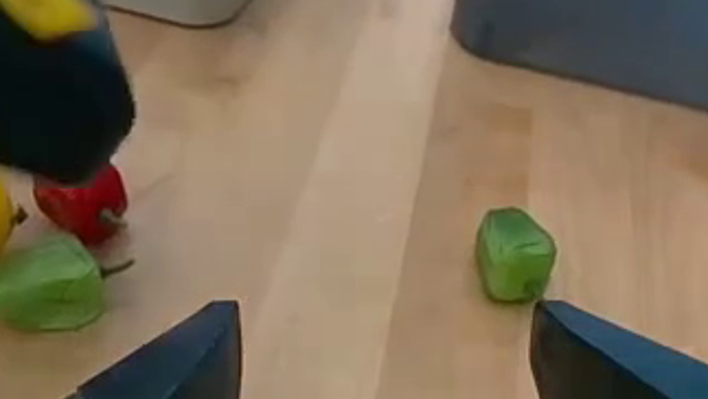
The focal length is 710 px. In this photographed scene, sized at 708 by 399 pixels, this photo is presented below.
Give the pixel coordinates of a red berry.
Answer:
(82, 202)

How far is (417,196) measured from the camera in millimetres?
307

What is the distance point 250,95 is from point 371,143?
0.063 meters

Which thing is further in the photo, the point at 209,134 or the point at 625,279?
the point at 209,134

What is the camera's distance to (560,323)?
99mm

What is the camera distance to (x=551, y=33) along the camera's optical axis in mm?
365

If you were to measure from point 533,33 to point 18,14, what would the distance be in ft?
0.960

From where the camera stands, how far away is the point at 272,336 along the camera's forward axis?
9.79 inches

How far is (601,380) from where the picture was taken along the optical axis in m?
0.086

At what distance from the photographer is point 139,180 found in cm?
29.1

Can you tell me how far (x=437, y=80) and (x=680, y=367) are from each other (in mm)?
296

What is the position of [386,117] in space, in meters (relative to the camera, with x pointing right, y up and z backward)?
(0.015, 0.039, -0.342)

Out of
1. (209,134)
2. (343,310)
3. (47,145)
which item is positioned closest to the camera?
(47,145)

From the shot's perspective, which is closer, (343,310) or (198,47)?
(343,310)

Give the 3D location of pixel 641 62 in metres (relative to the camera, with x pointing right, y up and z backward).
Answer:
(0.144, 0.069, -0.365)

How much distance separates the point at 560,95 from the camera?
373 millimetres

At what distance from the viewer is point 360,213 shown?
0.296 metres

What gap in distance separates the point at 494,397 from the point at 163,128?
18.2 centimetres
